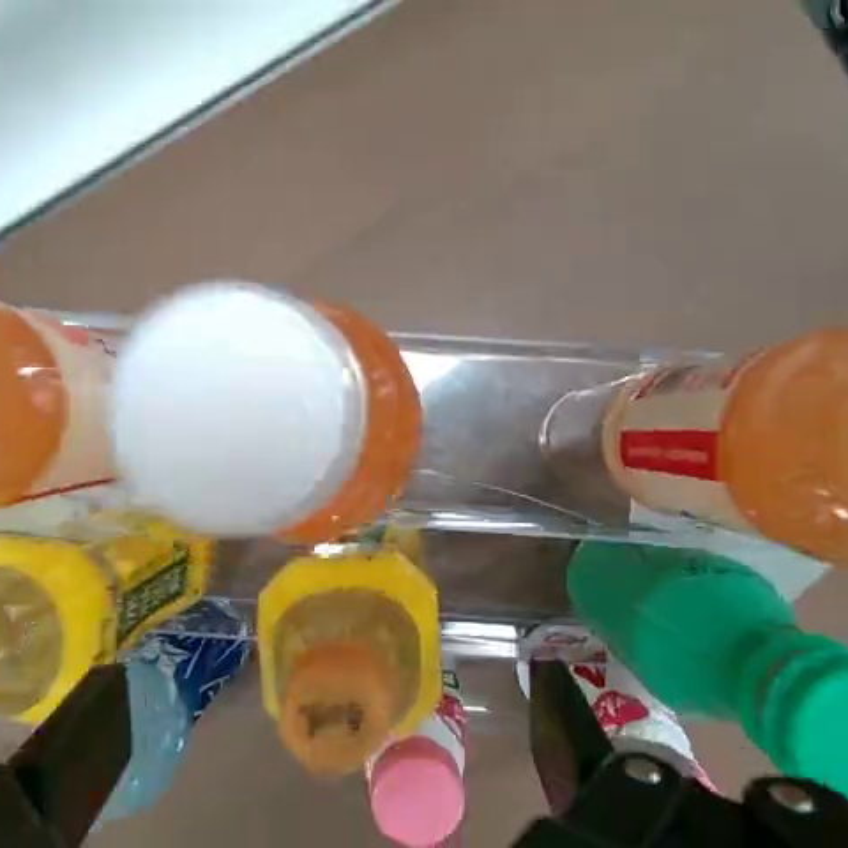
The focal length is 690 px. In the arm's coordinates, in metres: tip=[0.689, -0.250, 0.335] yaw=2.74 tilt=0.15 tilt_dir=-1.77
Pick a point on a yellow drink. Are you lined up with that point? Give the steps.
Yellow drink: pixel (341, 661)
Spot straight below the gripper: (347, 624)
Offset right in the picture ~ 0.000 m
Offset up in the picture ~ -0.005 m
Picture right, in the arm's axes = (cos(yaw), sin(yaw)) = (cos(2.74), sin(2.74)) = (-0.920, 0.391)
Picture up, in the arm's axes = (-sin(yaw), cos(yaw)) = (-0.391, -0.920)
Move = offset right * picture right + offset up * picture up = 0.000 * (-0.920, 0.391) + (-0.005) * (-0.391, -0.920) = (0.002, 0.005) m
Goal = tip + move = (0.689, -0.250) + (0.002, 0.005) = (0.691, -0.245) m
Length of the move = sqrt(0.002**2 + 0.005**2) = 0.005 m
Lined up (within 0.02 m)? 0.005 < 0.02, so yes
